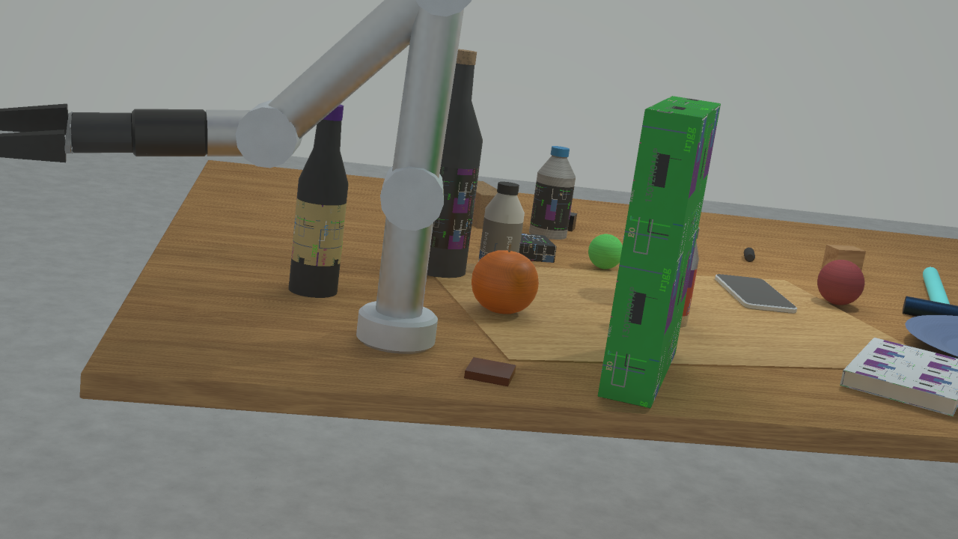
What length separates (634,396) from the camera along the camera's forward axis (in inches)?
45.89

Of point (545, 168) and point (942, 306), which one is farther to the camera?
point (545, 168)

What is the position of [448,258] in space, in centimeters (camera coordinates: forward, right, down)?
(154.8, -4.1, -1.5)

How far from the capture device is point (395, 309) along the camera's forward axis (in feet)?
4.055

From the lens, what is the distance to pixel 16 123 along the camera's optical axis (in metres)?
1.238

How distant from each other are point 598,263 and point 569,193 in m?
0.210

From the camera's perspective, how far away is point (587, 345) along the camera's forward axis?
4.404 ft

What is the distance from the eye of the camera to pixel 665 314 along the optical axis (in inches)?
44.84

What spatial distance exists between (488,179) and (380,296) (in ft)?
15.758

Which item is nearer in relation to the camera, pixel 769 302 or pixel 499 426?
pixel 499 426

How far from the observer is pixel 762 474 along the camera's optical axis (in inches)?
104.14

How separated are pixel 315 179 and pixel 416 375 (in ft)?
1.021

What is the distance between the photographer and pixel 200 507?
214.2cm

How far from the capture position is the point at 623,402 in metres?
1.177

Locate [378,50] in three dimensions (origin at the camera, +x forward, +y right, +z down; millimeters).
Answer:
(1196, -105, -228)

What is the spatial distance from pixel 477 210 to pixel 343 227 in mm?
522

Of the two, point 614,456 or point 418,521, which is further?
point 614,456
